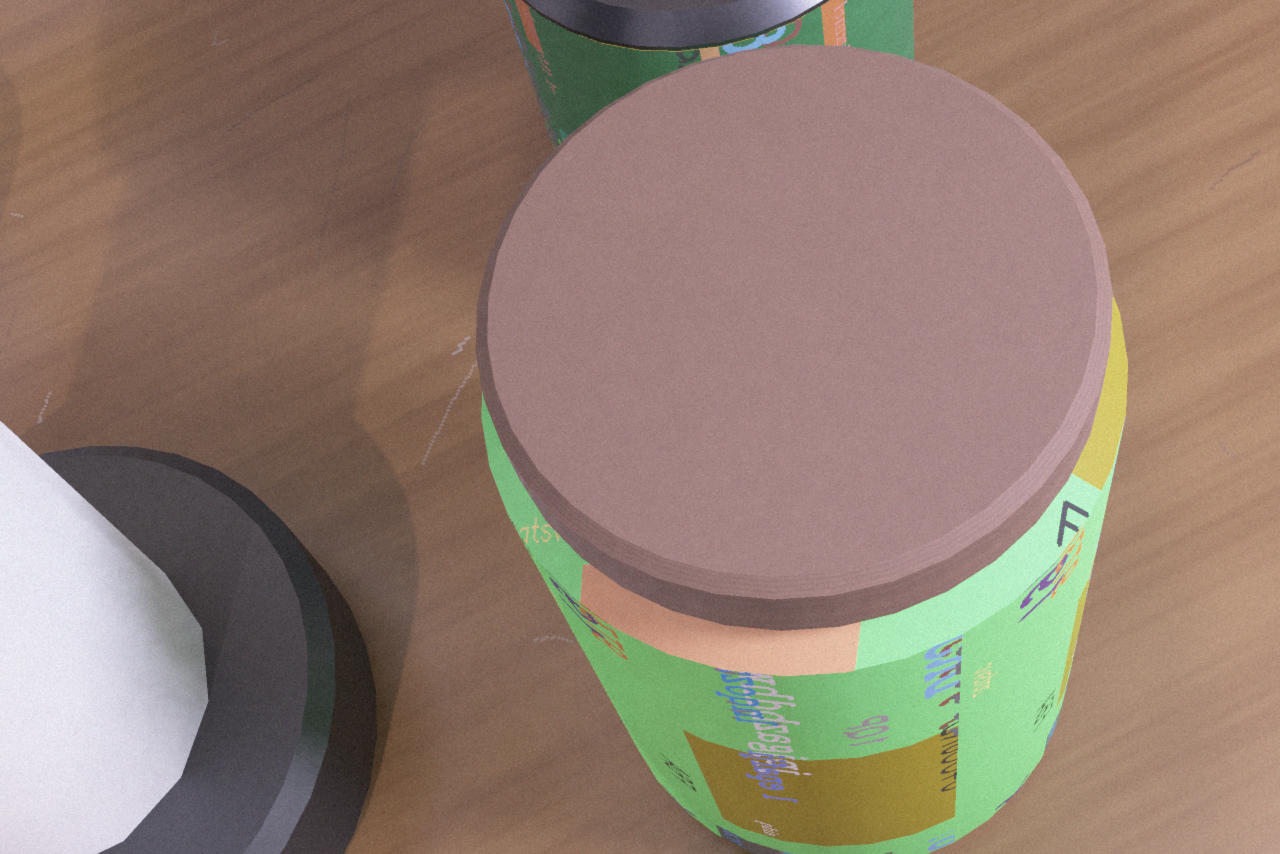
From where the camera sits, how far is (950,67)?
0.400m

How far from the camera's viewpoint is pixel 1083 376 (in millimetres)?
208

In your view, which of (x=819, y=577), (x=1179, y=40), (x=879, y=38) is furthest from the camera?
(x=1179, y=40)

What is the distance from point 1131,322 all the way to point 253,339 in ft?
0.634

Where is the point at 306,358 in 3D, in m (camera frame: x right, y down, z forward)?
(-0.075, -0.015, 0.392)

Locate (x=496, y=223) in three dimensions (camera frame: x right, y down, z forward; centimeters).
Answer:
(-3.3, -4.7, 40.0)

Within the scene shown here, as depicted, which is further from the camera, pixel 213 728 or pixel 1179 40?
pixel 1179 40

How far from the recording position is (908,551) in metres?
0.201

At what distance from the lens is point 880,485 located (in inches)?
8.08

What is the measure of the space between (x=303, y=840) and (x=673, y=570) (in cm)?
14.2

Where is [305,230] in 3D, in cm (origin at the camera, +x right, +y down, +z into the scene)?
(-7.8, -4.6, 40.8)

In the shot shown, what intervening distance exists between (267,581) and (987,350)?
0.551 ft

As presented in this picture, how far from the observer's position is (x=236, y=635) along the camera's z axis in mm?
326

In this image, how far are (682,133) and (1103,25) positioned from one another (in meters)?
0.202

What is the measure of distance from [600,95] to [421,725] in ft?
0.434

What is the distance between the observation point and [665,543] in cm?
20.6

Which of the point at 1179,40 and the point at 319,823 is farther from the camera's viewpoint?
the point at 1179,40

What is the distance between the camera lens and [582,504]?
21.0 cm

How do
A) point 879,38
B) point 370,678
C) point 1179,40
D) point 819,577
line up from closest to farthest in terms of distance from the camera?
point 819,577
point 879,38
point 370,678
point 1179,40

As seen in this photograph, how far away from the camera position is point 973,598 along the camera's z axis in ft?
0.708

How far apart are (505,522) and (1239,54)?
0.194 meters

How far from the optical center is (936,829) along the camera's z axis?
0.304 m

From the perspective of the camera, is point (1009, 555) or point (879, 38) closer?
point (1009, 555)
